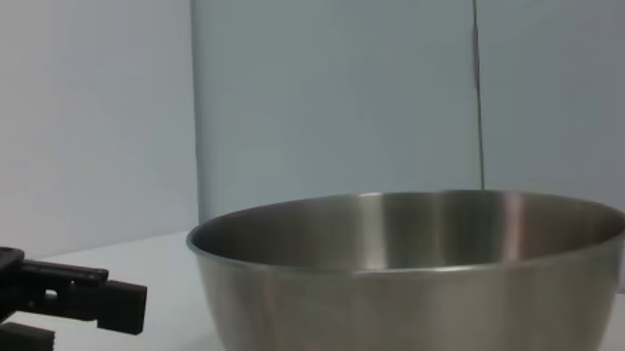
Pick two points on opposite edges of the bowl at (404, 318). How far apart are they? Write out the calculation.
True size ~ 17.9 cm
Edges: (213, 318), (608, 318)
Apparent size = 608 - 213 = 395 px
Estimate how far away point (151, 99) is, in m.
0.939
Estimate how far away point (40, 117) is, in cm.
84.7
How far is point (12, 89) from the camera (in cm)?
82.6
